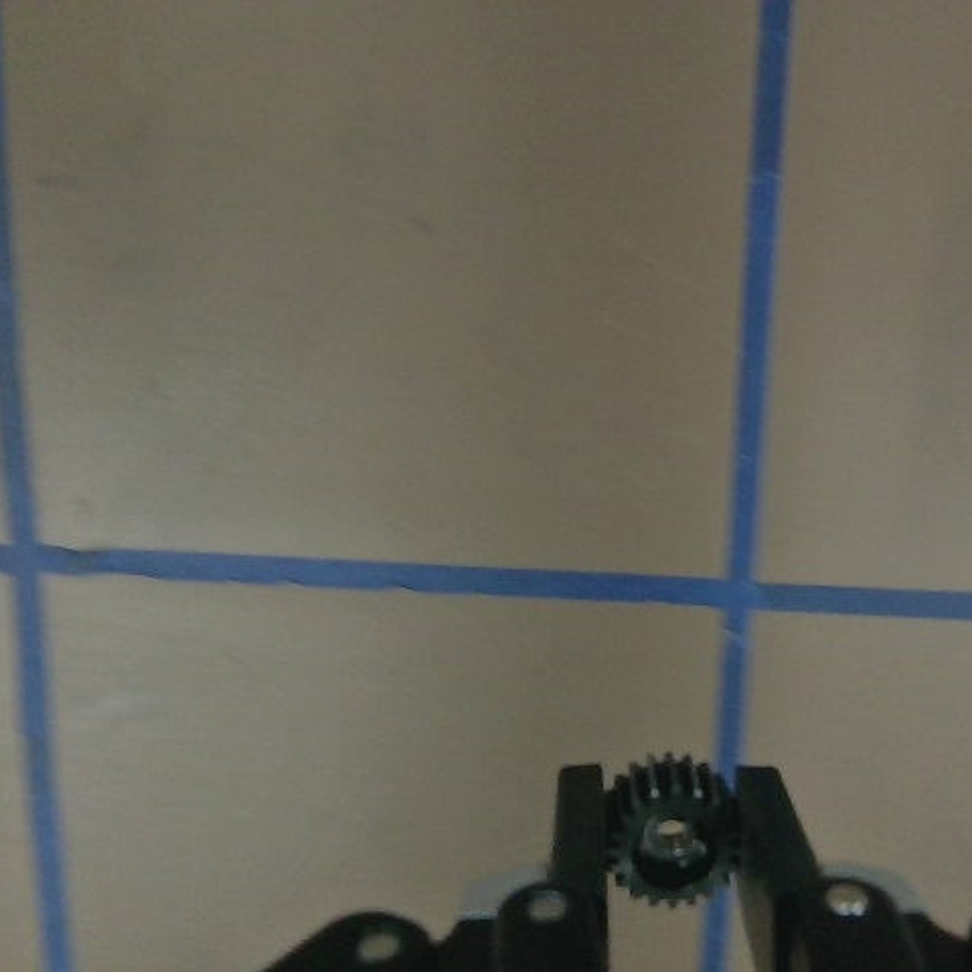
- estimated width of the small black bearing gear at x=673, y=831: 1.9 centimetres
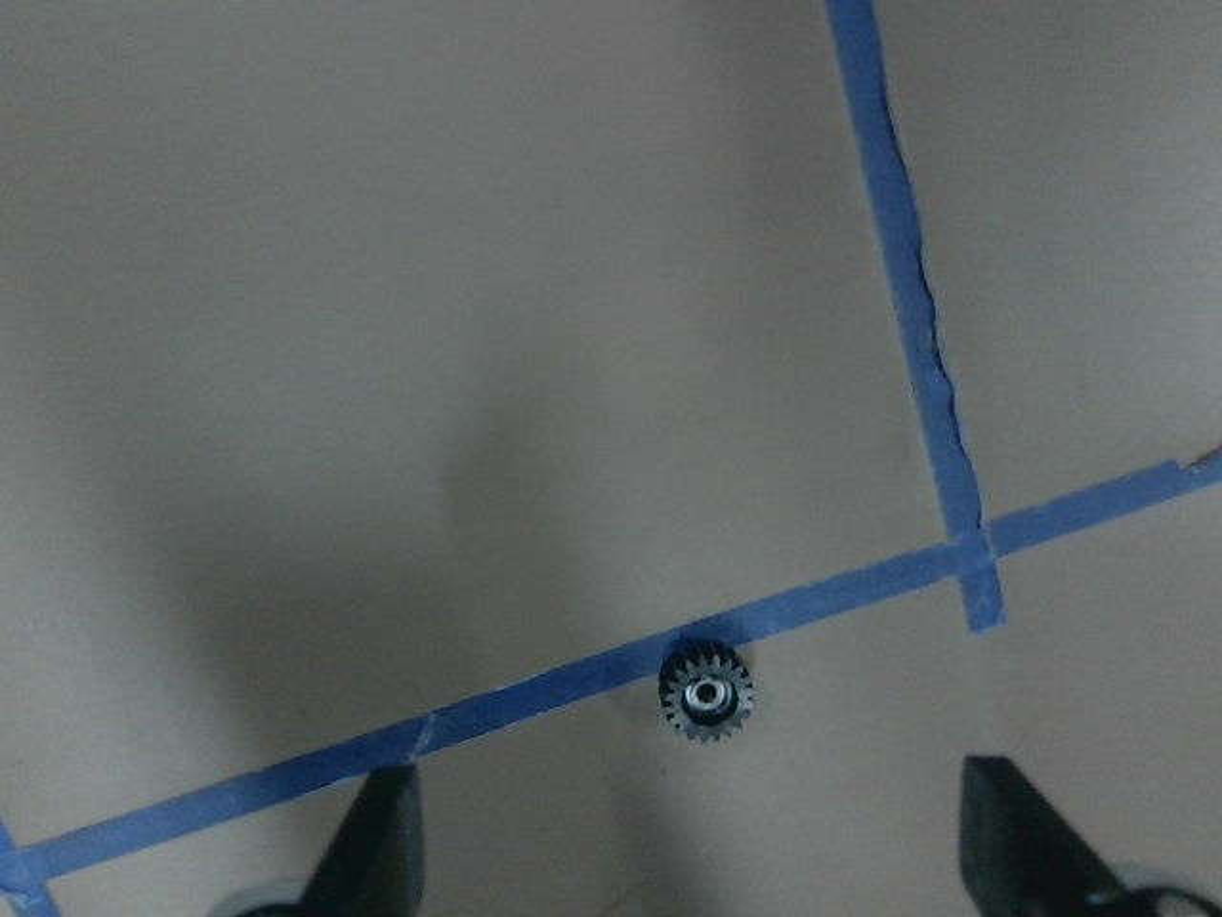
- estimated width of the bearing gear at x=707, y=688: 2.2 centimetres
